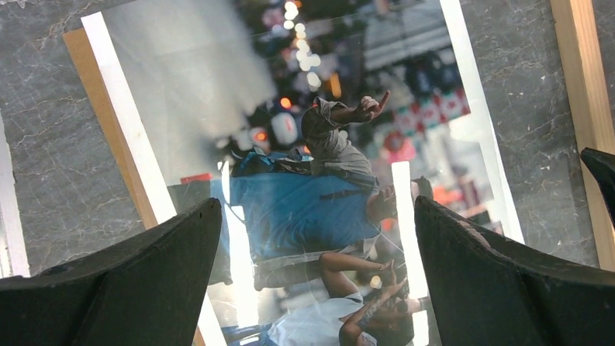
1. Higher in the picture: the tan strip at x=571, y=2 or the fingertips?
the tan strip at x=571, y=2
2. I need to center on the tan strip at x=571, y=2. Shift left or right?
right
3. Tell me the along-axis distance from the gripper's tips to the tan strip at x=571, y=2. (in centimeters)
20.4 cm
